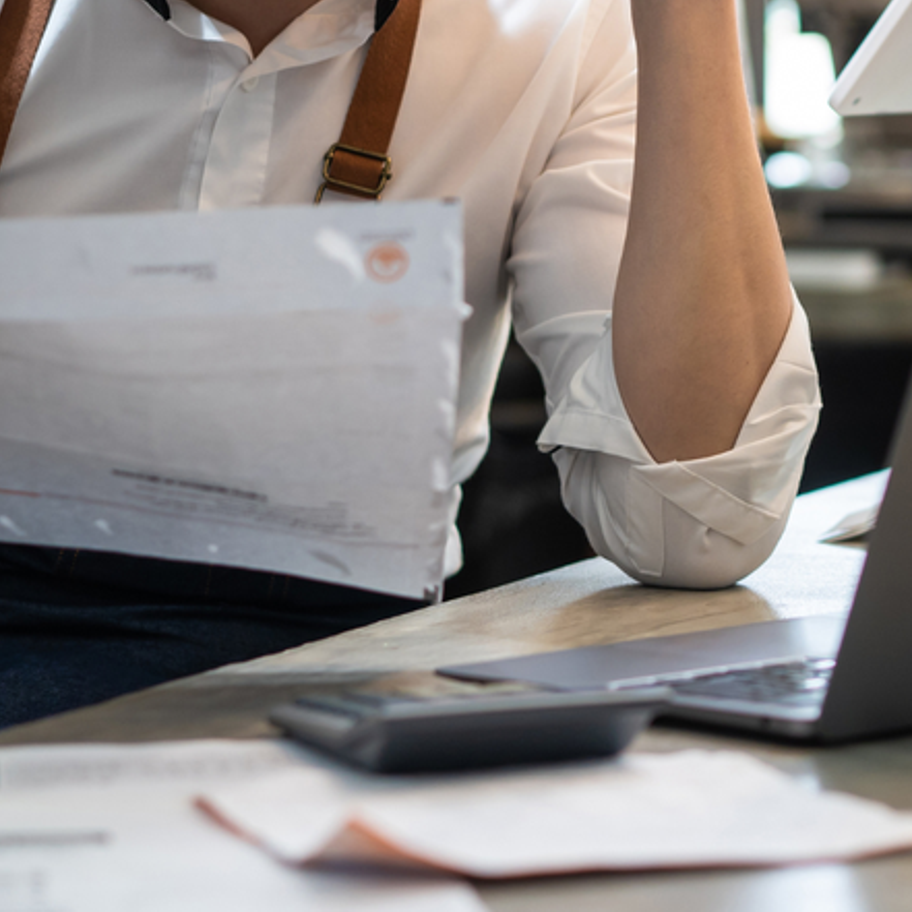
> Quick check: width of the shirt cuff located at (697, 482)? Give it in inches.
Somewhere near 5.8 in.
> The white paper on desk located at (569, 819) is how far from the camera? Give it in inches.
It's 28.0 in away.
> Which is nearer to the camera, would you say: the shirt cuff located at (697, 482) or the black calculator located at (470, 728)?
The black calculator is in front.
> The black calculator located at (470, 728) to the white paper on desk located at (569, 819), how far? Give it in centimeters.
Around 5.1 cm.
